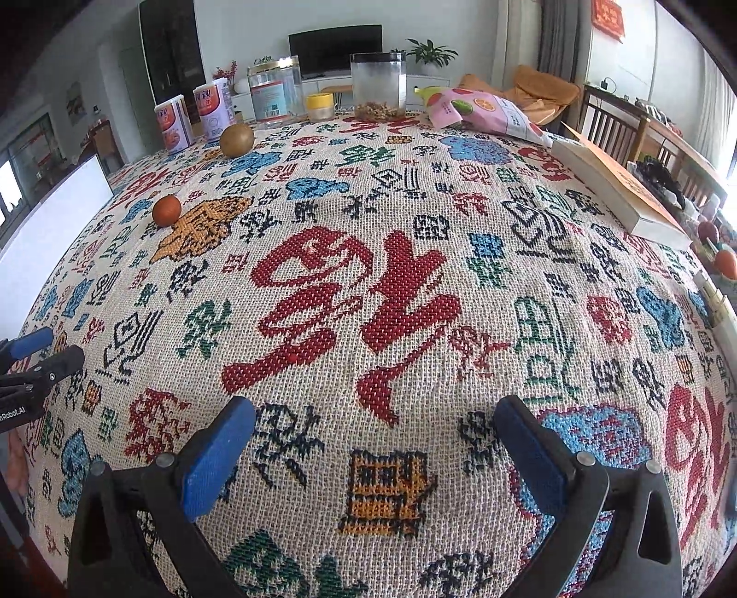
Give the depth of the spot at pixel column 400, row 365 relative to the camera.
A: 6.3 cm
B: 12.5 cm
B

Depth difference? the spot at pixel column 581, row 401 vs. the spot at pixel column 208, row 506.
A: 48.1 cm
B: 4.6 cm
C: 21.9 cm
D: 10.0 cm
B

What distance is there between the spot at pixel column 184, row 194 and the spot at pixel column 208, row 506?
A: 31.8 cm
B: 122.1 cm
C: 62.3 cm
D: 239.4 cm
A

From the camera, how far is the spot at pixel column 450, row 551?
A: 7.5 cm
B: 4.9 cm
A

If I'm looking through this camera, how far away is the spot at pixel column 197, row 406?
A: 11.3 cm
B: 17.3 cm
A

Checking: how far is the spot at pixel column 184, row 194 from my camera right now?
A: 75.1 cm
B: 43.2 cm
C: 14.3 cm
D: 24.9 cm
D

